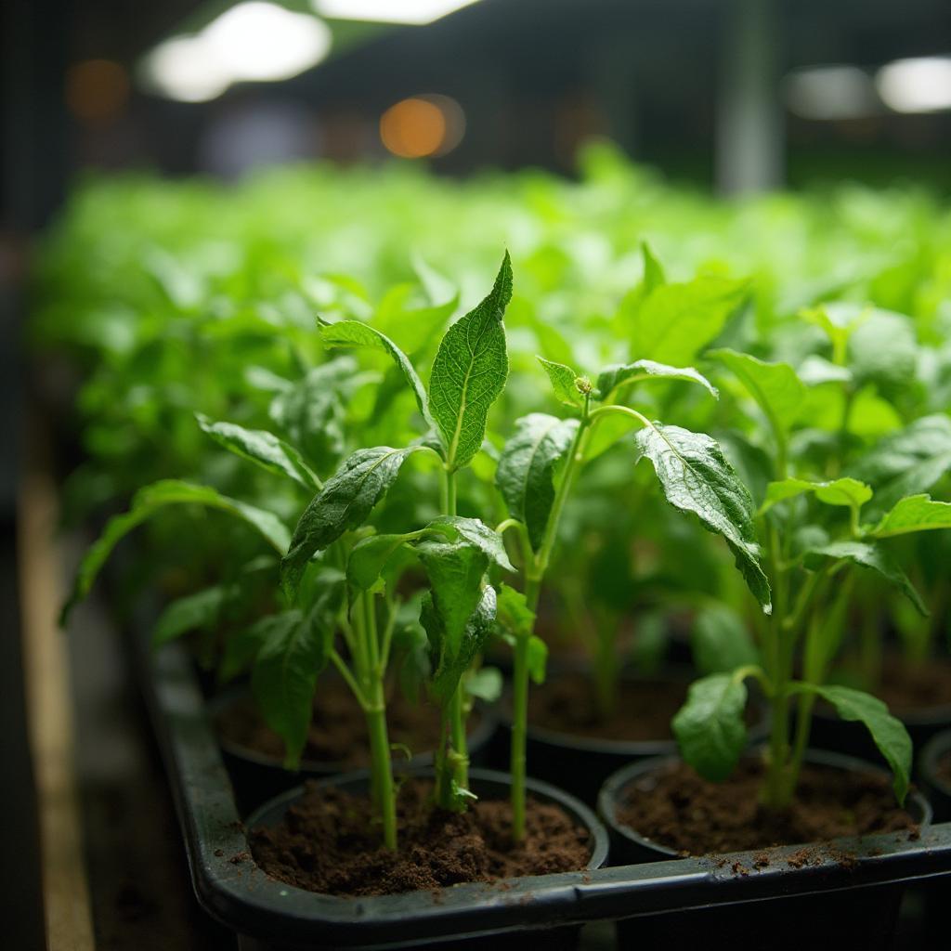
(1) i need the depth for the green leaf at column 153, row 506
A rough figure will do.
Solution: 51 cm
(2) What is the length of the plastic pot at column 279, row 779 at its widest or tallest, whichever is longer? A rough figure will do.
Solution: 8 cm
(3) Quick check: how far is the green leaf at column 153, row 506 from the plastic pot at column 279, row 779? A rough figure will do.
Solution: 11 cm
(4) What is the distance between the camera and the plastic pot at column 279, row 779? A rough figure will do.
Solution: 56 cm
